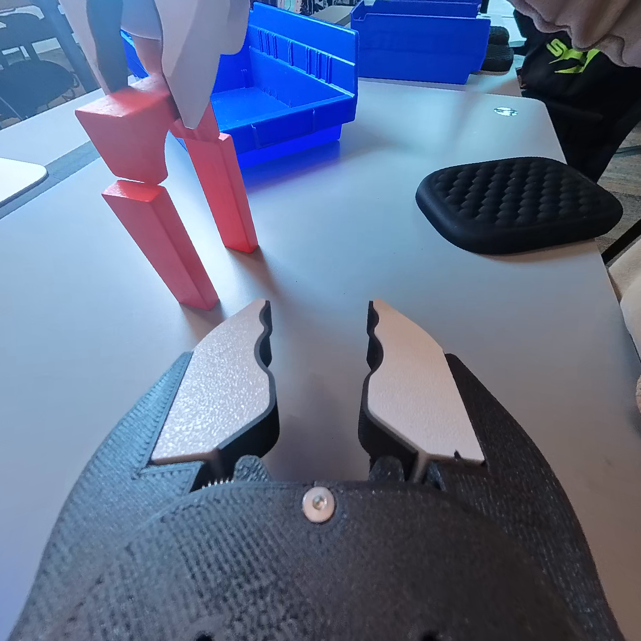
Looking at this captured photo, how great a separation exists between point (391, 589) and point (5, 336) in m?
0.283

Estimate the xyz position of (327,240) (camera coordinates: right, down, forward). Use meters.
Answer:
(0.007, -0.076, 0.255)

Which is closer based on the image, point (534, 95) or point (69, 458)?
point (69, 458)

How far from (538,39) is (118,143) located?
0.956 meters

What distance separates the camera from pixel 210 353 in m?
0.092

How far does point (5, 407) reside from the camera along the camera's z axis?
0.165 m

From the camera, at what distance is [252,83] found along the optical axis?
48.4 centimetres

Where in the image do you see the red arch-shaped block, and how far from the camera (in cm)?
(128, 139), 12.3 cm

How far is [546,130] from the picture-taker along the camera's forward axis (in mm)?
387

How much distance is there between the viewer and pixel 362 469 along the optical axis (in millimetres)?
147

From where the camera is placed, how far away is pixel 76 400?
0.549 feet

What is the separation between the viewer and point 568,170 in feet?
0.938

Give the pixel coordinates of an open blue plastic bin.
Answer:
(294, 100)

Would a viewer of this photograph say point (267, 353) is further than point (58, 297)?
No

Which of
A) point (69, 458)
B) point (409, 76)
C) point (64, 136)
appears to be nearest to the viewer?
point (69, 458)

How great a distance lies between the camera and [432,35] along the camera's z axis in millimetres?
548

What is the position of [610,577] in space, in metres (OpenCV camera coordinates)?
(0.131, 0.116, 0.122)

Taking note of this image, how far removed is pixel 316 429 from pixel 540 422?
13.3 cm

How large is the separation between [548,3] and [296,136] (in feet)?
0.752
